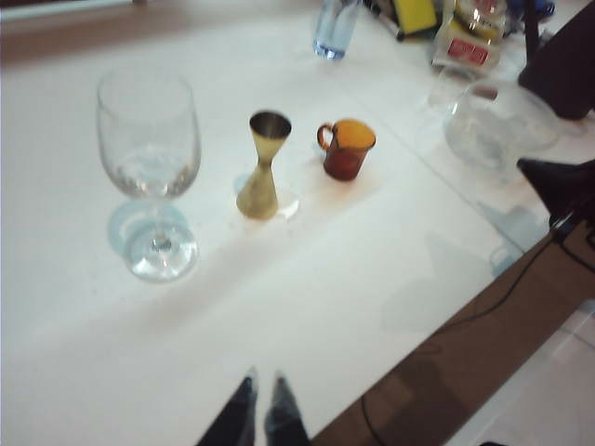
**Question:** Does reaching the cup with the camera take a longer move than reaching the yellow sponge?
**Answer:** no

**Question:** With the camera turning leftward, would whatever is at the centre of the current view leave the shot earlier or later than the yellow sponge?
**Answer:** later

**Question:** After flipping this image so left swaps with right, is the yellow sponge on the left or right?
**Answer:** left

